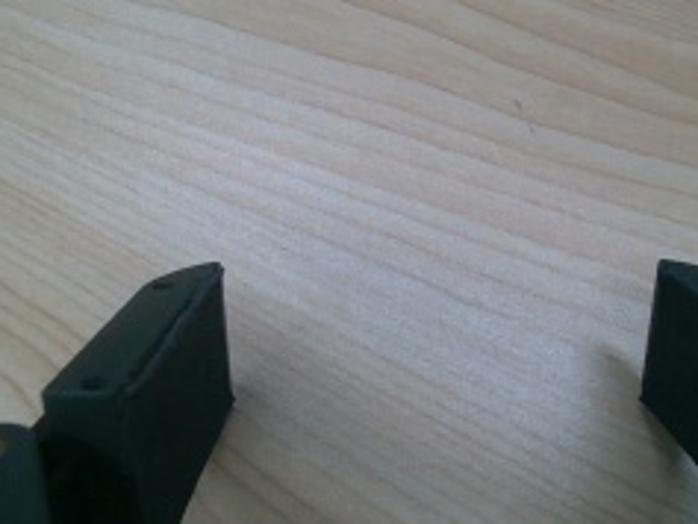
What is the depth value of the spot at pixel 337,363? 11.6cm.
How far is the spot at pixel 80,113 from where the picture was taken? Around 14.7cm.
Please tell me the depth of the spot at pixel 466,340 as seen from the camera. Approximately 11.7cm.
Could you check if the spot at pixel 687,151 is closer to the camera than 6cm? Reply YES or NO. NO
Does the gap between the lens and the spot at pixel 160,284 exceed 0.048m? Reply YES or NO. YES
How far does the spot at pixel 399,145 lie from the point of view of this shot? I'd estimate 13.9cm.
